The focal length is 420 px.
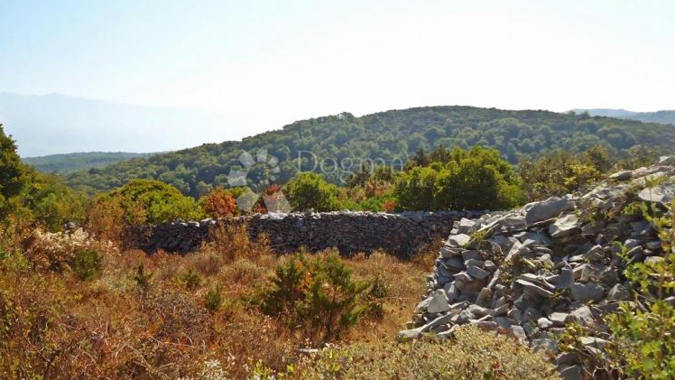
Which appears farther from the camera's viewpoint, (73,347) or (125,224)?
(125,224)

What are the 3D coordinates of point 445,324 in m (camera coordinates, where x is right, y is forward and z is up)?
(1.08, 4.20, -1.34)

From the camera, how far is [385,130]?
217ft

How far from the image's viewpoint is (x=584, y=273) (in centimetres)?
400

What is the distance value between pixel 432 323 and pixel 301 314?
6.21 feet

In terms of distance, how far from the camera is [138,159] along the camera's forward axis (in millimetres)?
54742

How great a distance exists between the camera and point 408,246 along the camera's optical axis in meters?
11.7

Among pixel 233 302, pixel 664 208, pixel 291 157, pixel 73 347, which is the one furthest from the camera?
pixel 291 157

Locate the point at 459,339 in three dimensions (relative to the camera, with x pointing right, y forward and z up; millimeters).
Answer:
(860, 2966, -1056)

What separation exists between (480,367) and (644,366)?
832 mm

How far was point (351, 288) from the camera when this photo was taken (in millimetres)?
5795

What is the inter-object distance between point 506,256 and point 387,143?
5432cm

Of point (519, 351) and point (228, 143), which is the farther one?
point (228, 143)

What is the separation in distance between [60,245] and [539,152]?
5278 centimetres

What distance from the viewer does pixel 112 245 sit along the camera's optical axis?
10.1 metres

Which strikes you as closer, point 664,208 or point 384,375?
point 384,375

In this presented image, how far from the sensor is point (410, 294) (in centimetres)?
753

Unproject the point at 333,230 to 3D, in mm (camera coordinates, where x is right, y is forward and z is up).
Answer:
(-123, 11971, -1165)

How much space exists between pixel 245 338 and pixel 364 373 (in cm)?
206

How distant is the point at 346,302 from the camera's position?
18.2 ft

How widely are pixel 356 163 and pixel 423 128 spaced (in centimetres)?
2135

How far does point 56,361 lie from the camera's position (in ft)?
10.0

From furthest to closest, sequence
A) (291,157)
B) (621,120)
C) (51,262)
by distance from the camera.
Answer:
1. (621,120)
2. (291,157)
3. (51,262)
